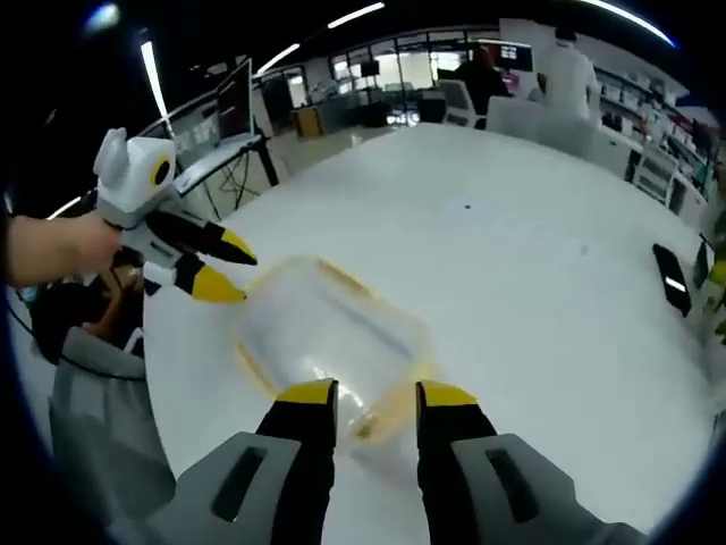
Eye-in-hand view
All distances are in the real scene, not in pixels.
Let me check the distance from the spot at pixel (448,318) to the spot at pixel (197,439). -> Straight line: 31.9 centimetres.
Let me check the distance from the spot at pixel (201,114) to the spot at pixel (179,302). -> Straight line: 520.8 centimetres.
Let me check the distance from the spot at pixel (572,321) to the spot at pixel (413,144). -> Straight line: 66.1 centimetres.
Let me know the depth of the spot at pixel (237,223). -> Close to 49.1 centimetres.
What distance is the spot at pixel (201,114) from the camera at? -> 302.6 centimetres.
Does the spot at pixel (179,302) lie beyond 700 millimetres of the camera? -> No
